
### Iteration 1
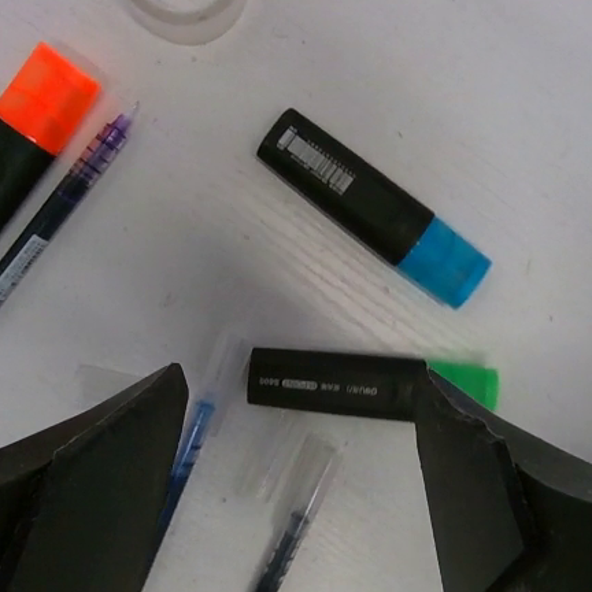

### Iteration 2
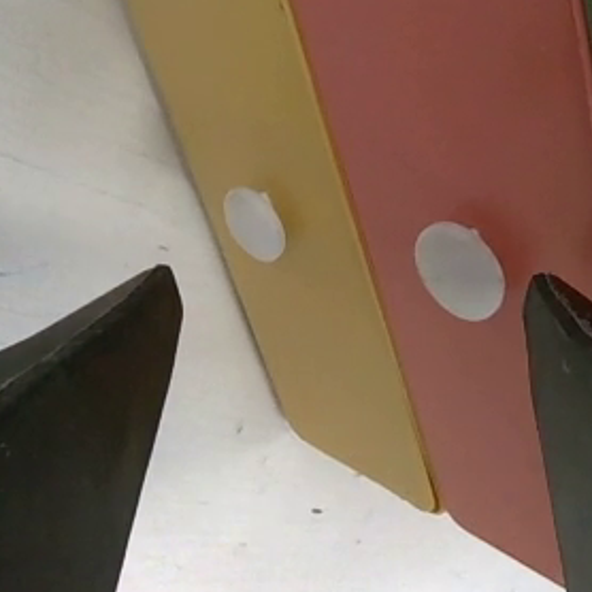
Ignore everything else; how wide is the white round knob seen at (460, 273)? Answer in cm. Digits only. 2.2
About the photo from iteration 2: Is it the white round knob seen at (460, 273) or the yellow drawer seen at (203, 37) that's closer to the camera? white round knob
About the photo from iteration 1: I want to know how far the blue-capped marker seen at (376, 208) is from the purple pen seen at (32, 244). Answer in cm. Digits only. 13.4
